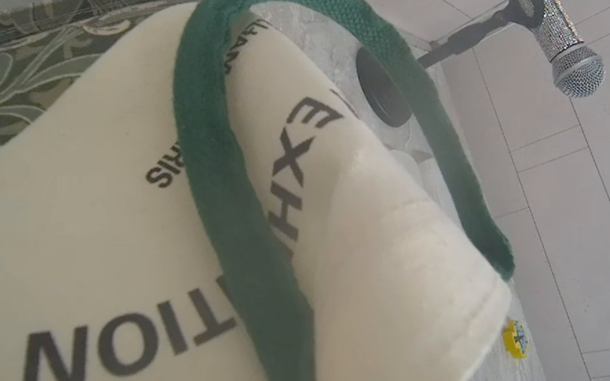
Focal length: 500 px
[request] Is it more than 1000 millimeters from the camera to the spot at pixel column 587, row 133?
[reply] No.
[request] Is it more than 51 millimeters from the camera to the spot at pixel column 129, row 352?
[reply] Yes.
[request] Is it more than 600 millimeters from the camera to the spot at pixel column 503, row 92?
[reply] Yes.
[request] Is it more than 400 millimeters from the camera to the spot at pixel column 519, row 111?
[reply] Yes.
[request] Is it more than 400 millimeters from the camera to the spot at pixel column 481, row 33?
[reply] Yes.
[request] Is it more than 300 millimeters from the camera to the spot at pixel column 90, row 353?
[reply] No.
